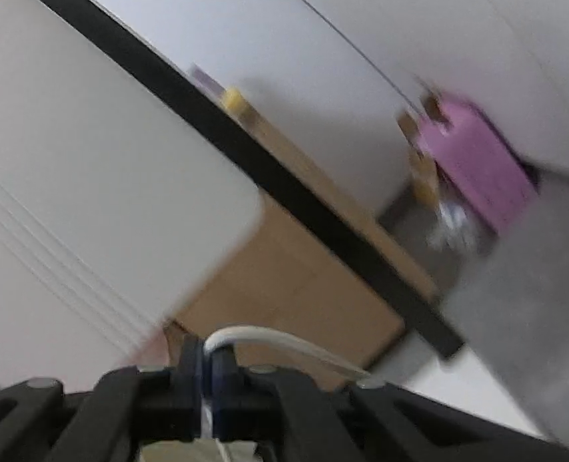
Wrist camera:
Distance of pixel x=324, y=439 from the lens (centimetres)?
7.1 centimetres
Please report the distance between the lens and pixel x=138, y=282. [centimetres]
34.1 centimetres
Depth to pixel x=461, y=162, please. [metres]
0.938 metres
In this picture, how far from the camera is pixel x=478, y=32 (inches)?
27.0 inches
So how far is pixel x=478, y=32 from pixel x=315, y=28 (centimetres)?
64.9 centimetres
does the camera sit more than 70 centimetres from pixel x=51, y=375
no
